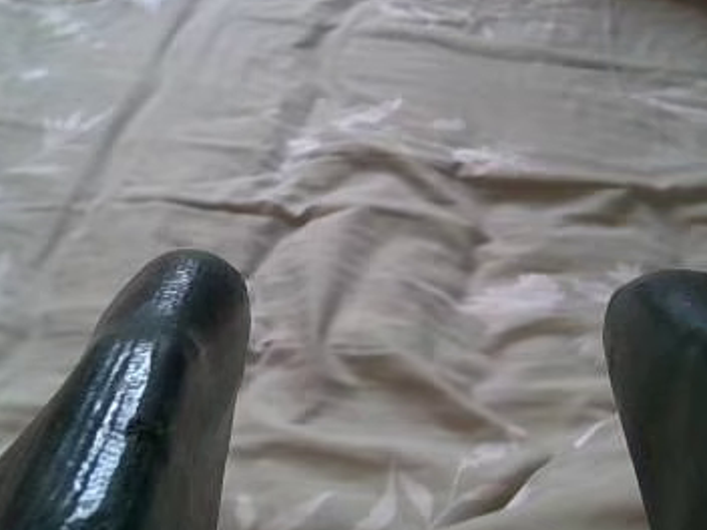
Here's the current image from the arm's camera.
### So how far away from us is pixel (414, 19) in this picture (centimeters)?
Roughly 82.7 cm from the viewpoint.

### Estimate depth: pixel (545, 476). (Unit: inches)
I'd say 14.9 in.

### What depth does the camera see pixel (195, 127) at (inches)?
Depth: 27.4 in.

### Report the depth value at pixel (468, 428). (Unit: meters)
It's roughly 0.479 m from the lens.

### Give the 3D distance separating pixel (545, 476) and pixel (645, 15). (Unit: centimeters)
roughly 62.6 cm

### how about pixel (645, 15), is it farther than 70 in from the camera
no

